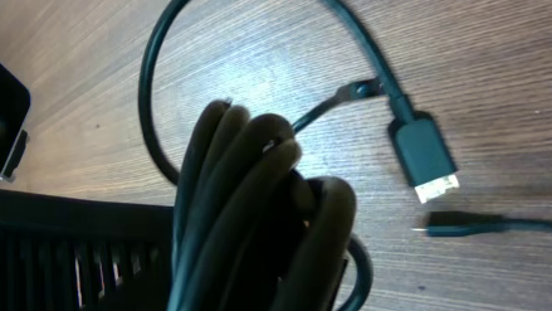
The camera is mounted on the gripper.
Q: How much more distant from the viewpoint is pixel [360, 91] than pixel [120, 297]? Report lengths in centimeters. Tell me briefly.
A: My estimate is 18.8 centimetres.
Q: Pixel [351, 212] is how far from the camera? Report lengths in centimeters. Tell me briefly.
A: 8.1 centimetres, roughly.
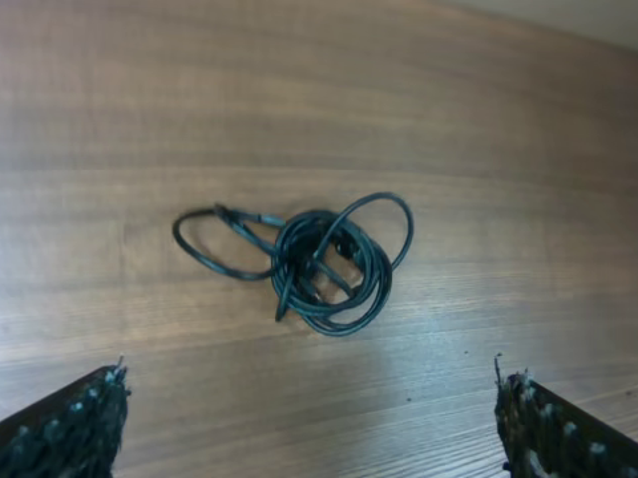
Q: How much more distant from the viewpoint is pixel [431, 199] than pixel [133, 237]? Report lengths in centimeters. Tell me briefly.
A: My estimate is 12.9 centimetres.
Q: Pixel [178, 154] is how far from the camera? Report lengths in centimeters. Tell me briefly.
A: 36.9 centimetres, roughly.
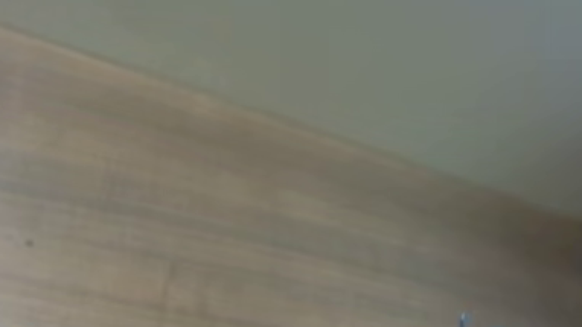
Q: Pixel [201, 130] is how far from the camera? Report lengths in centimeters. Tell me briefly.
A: 59.8 centimetres, roughly.
